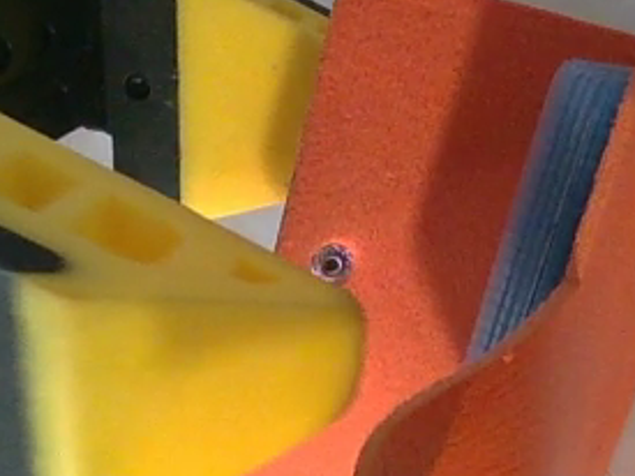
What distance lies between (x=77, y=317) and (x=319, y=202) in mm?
65

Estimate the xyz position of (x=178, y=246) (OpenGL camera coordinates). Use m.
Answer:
(-0.014, -0.001, -0.096)

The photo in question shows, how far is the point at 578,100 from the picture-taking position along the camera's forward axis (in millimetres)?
120

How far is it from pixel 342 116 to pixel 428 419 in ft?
0.17

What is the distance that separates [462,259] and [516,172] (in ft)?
0.05

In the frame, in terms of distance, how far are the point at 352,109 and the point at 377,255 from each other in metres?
0.02

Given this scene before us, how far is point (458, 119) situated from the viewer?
135mm

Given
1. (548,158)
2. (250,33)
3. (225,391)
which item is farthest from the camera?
(250,33)

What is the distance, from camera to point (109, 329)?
8.3cm

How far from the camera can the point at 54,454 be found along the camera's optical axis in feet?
0.28

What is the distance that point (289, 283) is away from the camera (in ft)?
0.33

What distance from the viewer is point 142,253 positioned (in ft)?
0.32

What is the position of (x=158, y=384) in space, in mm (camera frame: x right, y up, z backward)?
(-15, -14, -88)

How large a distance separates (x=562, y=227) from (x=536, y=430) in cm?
2.8

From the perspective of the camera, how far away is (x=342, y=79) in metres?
0.14

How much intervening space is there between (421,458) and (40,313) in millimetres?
46

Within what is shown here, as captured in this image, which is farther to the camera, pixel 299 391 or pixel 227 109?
pixel 227 109

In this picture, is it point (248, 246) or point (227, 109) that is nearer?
point (248, 246)

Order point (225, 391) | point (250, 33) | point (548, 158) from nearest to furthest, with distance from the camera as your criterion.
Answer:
point (225, 391)
point (548, 158)
point (250, 33)

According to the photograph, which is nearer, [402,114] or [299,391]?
[299,391]

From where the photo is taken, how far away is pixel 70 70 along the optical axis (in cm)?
18.5

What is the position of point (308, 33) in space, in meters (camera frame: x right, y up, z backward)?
(-0.002, 0.041, -0.181)

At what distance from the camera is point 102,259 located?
8.8cm
